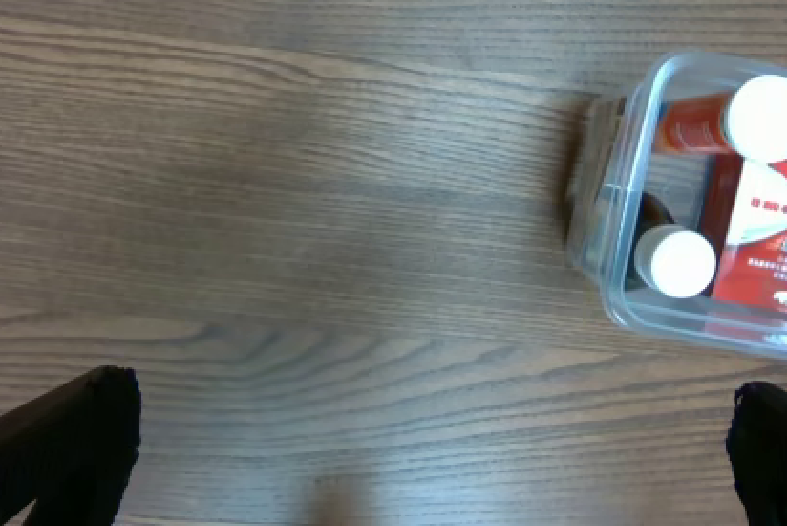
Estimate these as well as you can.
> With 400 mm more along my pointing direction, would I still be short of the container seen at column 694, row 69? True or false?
false
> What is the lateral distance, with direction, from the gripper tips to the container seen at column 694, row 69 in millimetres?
118 to the right
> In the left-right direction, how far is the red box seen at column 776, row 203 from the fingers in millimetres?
196 to the right
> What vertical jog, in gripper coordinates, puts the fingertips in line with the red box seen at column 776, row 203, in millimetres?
93 down
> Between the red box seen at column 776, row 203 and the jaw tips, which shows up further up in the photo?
the red box seen at column 776, row 203
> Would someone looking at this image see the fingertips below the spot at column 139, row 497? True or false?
false
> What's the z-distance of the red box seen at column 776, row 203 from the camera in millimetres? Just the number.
352
